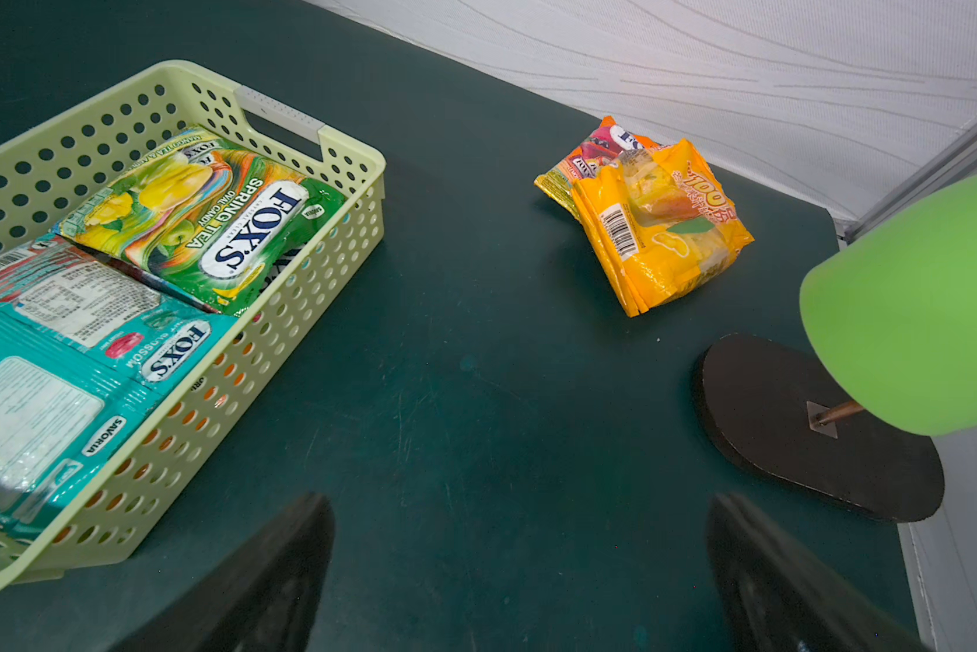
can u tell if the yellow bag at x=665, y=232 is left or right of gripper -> right
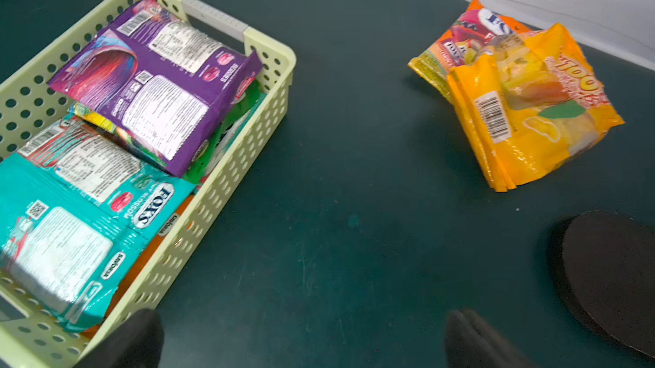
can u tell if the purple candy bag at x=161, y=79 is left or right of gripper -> left
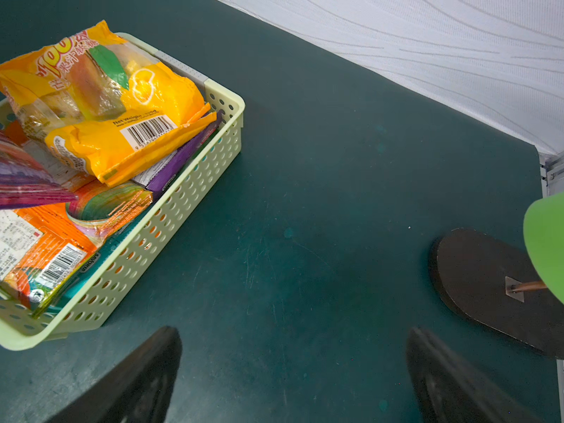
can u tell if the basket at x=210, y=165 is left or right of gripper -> left
